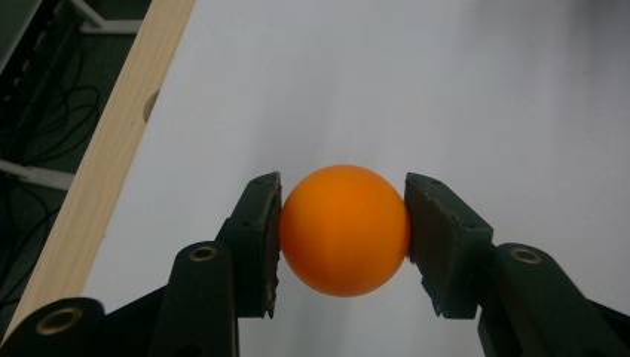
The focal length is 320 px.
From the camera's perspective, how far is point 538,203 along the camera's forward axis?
22.2cm

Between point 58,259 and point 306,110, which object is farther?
point 58,259

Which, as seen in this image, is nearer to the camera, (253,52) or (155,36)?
(253,52)

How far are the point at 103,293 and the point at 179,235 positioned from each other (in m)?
0.091

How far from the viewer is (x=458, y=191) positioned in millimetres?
239

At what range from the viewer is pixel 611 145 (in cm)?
22.1

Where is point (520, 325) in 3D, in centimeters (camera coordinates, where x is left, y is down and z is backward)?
(-3.4, 2.4, -5.3)

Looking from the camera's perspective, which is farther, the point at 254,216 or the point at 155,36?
the point at 155,36

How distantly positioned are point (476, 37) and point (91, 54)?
180.6cm

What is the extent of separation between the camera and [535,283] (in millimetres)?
58

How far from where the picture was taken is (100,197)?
1.155ft

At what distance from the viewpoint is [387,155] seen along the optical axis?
0.265 m

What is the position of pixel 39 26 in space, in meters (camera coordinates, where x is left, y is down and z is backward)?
(1.420, -0.786, -1.651)

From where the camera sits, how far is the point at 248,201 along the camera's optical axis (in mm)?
82

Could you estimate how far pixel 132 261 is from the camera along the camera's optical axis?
0.302 meters

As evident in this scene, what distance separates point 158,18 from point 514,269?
49.0cm

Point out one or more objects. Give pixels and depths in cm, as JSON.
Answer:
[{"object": "orange ball", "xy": [343, 228], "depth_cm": 7.8}]

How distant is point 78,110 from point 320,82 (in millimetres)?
1552
